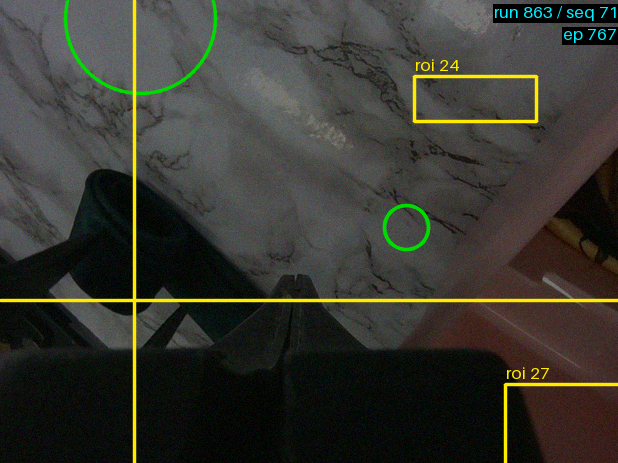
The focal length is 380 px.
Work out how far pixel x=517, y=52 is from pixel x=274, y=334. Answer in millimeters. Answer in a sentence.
It's about 123 millimetres.

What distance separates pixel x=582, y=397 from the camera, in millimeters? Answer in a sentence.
It's roughly 153 millimetres from the lens.

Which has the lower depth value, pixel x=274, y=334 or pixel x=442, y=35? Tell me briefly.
Looks like pixel x=274, y=334.

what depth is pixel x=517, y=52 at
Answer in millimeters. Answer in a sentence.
It's 128 millimetres away.

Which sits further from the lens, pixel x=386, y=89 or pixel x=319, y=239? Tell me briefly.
Farther: pixel x=319, y=239

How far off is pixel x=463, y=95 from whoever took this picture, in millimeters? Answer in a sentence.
I'd estimate 139 millimetres.

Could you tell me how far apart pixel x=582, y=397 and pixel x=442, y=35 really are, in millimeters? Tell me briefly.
Just about 153 millimetres.

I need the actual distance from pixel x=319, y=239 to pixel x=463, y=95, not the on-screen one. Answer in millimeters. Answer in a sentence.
It's about 91 millimetres.

